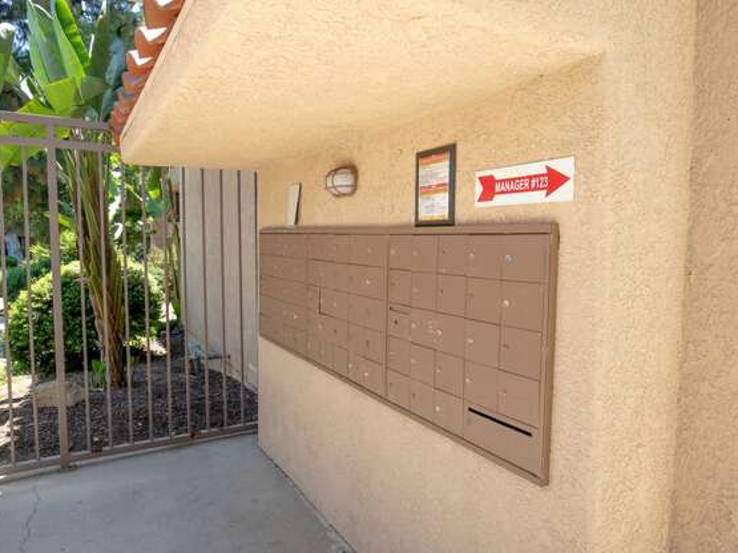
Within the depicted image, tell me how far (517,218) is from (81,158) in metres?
5.48

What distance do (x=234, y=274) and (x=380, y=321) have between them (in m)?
4.90

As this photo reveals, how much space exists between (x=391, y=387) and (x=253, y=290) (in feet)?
13.0

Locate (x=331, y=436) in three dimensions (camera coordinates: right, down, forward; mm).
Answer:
(-248, 1067, 3571)

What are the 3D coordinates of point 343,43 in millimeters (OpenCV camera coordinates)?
(-77, -710, 1632)

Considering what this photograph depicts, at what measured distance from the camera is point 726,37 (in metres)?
1.82

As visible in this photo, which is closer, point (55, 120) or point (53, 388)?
point (55, 120)

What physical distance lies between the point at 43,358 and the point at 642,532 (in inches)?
308

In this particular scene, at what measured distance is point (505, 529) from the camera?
2.14 m

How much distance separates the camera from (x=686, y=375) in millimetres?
1943

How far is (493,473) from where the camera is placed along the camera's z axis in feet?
7.24

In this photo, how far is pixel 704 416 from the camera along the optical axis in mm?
1888

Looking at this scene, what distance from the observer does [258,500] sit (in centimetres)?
393

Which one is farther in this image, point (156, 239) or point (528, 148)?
point (156, 239)

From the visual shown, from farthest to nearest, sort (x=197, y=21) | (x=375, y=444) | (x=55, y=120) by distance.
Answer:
(x=55, y=120)
(x=375, y=444)
(x=197, y=21)

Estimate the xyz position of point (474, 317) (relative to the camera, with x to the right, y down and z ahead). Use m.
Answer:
(0.43, 0.17, 2.21)

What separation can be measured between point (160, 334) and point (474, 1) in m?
9.44

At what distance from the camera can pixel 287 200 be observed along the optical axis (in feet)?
13.6

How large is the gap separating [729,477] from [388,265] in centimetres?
165

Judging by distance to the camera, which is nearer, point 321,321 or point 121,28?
point 321,321

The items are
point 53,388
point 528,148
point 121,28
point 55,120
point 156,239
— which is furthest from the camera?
point 156,239

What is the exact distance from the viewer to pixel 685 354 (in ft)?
6.39

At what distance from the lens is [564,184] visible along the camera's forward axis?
1.86m
